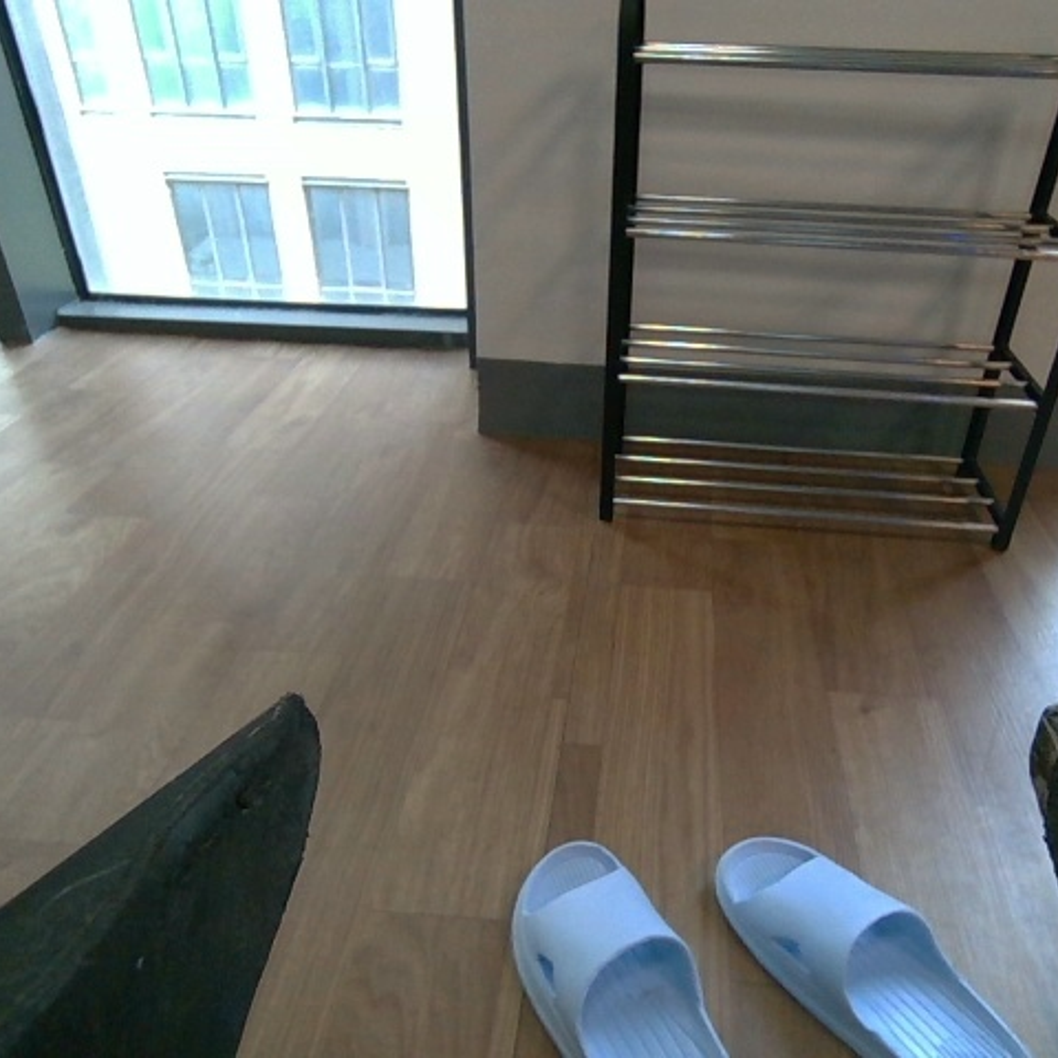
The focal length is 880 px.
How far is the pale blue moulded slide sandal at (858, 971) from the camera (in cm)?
58.7
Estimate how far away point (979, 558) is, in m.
1.027
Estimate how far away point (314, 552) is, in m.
1.030
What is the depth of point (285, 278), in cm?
182.2
